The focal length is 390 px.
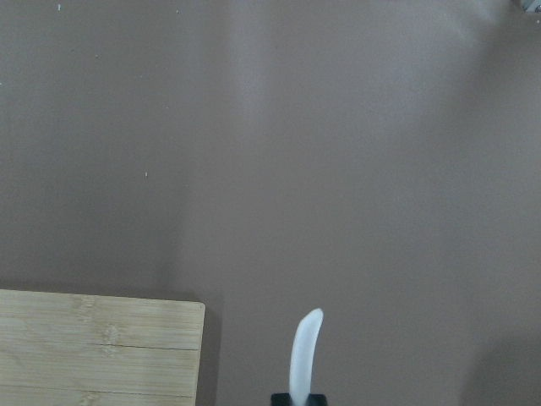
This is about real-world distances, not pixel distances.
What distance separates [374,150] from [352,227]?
76 millimetres

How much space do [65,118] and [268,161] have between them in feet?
0.601

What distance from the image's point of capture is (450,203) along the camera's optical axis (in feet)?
1.132

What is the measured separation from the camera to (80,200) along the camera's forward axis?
326 millimetres

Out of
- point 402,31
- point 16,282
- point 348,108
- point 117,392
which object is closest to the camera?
point 117,392

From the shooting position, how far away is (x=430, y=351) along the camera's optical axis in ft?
1.010

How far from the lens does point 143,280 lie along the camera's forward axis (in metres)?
0.310

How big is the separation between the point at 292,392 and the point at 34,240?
0.255 m

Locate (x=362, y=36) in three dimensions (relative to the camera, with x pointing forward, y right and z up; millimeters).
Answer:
(391, 91, 168)

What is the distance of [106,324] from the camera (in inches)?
11.17

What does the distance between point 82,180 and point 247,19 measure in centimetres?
22.0

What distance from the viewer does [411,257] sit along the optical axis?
0.329 metres

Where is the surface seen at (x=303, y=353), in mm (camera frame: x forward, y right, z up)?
(170, 14, -64)

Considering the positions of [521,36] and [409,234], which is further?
[521,36]

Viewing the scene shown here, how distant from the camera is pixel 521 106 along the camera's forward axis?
1.242 ft

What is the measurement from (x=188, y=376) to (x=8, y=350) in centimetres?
12.8

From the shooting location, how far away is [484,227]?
0.340 m

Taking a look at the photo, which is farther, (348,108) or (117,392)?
(348,108)

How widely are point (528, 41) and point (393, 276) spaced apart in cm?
29.2

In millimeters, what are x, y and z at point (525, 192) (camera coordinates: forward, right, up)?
(353, 229, 12)

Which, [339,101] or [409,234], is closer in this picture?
[409,234]

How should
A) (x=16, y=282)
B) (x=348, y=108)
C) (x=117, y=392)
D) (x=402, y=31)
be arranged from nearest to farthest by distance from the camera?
(x=117, y=392) < (x=16, y=282) < (x=348, y=108) < (x=402, y=31)

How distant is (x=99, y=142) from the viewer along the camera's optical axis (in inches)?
13.47
